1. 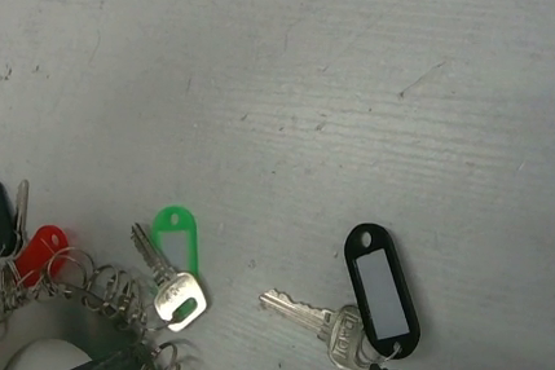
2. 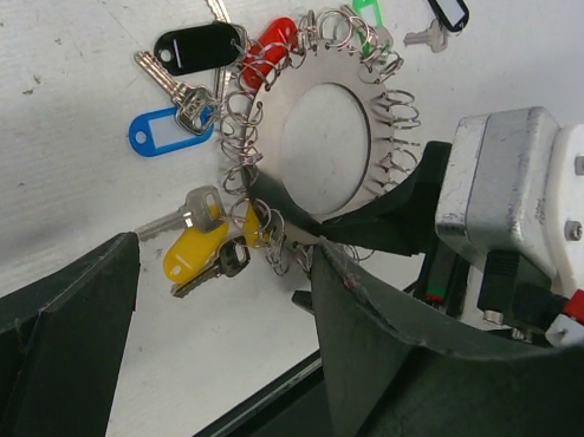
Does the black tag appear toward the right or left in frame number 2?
Left.
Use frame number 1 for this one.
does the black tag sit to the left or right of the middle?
Right.
